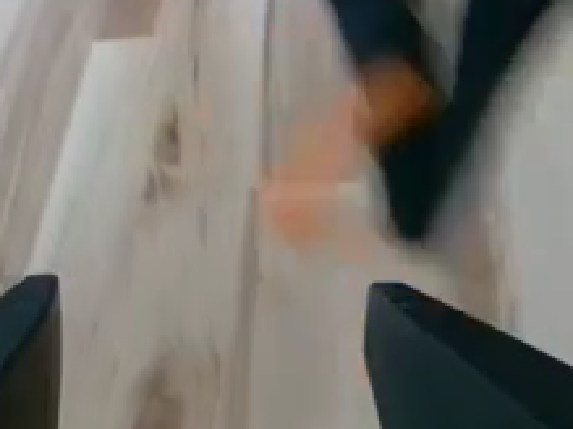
From the camera, how far is the spot at (100,35) in cm? Tell me briefly.

42.3 centimeters, roughly.

What is the distance between the camera and the spot at (137,396) in cm? Tell me briefly.

Around 29.3 centimeters.

the spot at (296,121) further than 80 centimeters from cam

No.

Estimate the camera's range to the spot at (302,100). [cm] Tell me briefly.

37.1 centimeters or so.

How far does the spot at (535,189) lie from the point of view of this shot in cm? Tell me briefly.

It's 32.4 centimeters away.

How far does the spot at (508,158) lie from the point of view of this shot in cm? Tell me briefly.

The spot at (508,158) sits about 33.4 centimeters away.

